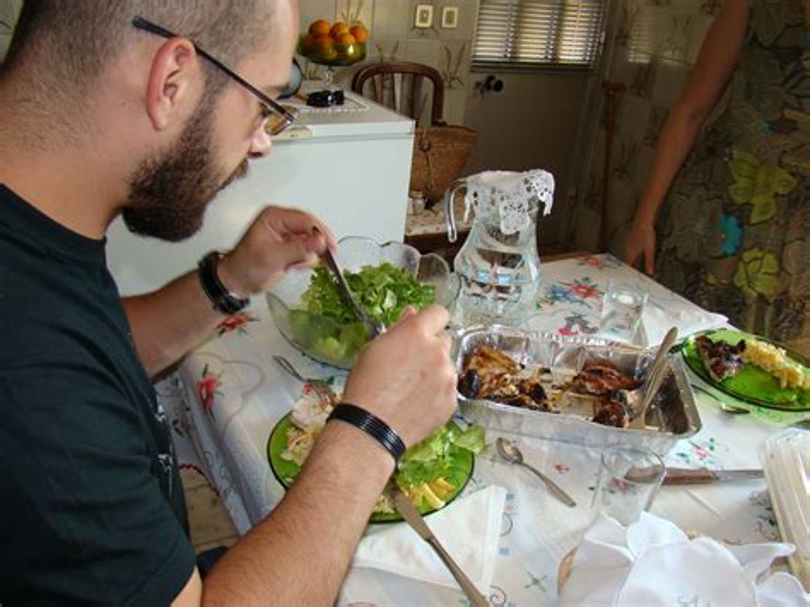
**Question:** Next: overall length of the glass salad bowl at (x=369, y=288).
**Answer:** about 0.25 m

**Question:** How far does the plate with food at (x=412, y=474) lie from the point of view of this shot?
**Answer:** about 1.21 m

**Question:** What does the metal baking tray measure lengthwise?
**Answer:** about 0.32 m

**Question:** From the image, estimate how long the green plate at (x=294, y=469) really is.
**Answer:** about 0.23 m

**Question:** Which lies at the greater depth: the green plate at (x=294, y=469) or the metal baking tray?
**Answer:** the metal baking tray

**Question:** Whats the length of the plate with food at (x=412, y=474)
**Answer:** about 0.24 m

